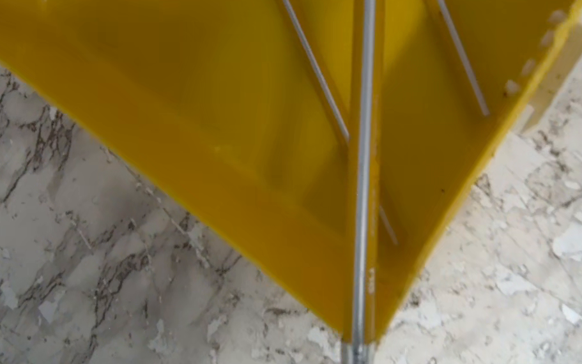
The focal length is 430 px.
Question: What's the range from the camera to the point at 566,335 (mm)? A rough figure will do.
Answer: 152

Question: What's the camera depth reading for the point at 48,14 (mm)? A rough figure will do.
Answer: 211

Question: From the camera's point of view, which is nearer: the point at 189,230 or the point at 416,13?
Answer: point at 416,13

Question: How far is the point at 448,11 from where the picture was taken (mm)? A rough figure will do.
Answer: 157

Question: Estimate how far the point at 566,335 lies from the point at 421,300 in the physical scene. Report lengths in mm. A rough figure will do.
Answer: 55

Question: How far back from the lens is the point at 421,300 (mm)? A rough figure will do.
Answer: 169

Question: Along the viewing direction, how far away is the point at 551,165 (mm)? A rough figure will do.
Answer: 151

Question: Report the point-to-point distance between the point at 48,14 and the point at 448,11. Report lengths in mm. A rough figure will do.
Answer: 178

